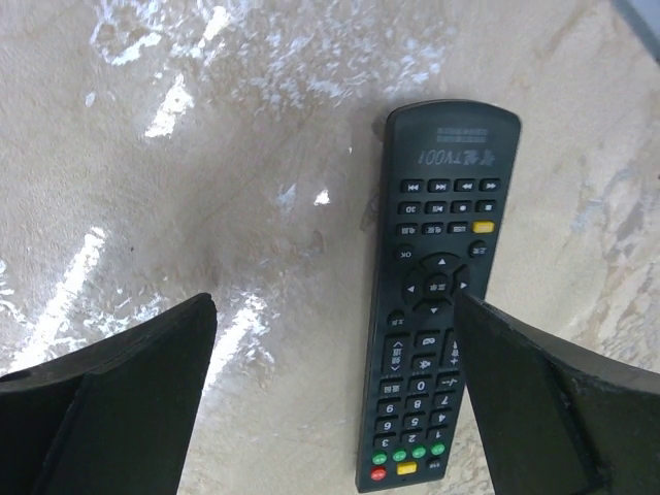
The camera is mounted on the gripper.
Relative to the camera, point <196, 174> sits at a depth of 14.3 centimeters.
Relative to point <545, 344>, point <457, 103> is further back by 3.8 centimeters.
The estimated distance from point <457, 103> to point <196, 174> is 9.2 centimeters.
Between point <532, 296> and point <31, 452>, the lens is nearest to point <31, 452>.
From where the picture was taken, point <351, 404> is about 19.5 centimeters away.
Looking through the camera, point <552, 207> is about 18.2 centimeters away.
